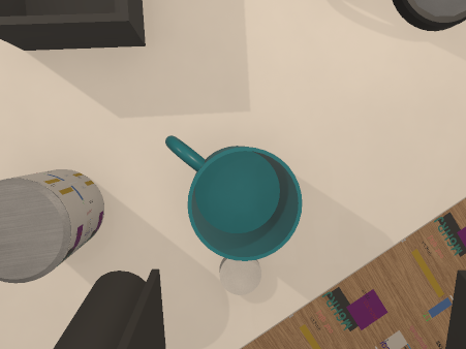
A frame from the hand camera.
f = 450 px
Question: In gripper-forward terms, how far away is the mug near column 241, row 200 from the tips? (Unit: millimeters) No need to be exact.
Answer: Roughly 311 mm.

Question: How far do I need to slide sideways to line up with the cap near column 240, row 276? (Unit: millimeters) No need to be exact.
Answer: 28 mm to the left.

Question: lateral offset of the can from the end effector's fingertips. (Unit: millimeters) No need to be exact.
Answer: 168 mm to the left.

